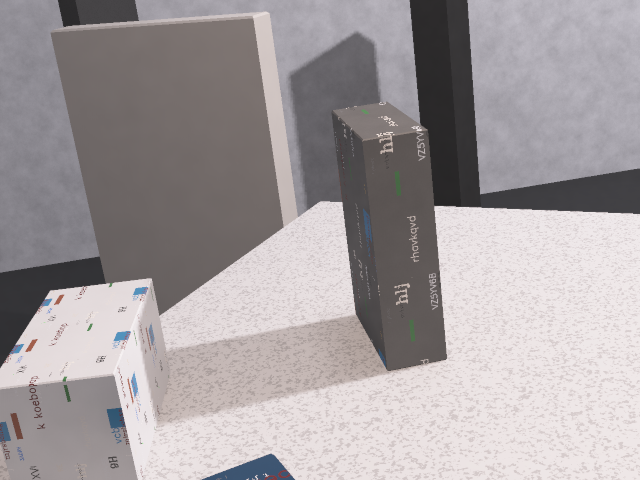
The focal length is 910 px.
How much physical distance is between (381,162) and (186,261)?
1.300m

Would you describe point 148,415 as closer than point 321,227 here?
Yes

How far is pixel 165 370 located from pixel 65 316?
0.085 meters

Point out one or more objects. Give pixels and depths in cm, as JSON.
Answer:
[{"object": "box", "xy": [391, 232], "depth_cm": 56.5}]

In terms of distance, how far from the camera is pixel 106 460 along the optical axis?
499 millimetres

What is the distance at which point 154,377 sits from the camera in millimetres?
578

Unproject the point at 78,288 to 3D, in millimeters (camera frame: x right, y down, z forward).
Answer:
(-161, 32, 605)

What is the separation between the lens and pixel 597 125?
3.198 metres

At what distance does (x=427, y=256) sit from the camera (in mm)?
574

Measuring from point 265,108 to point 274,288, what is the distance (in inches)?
34.91

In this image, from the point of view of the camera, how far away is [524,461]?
0.485m

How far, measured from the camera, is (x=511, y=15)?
119.17 inches

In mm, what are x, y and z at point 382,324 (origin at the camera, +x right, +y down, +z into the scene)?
(40, 54, 584)

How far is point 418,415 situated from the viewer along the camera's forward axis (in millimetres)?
541

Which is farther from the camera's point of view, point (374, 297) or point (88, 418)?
point (374, 297)

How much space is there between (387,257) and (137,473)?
0.198m

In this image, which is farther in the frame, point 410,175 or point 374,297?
point 374,297

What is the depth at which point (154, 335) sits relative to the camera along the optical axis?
59.4cm
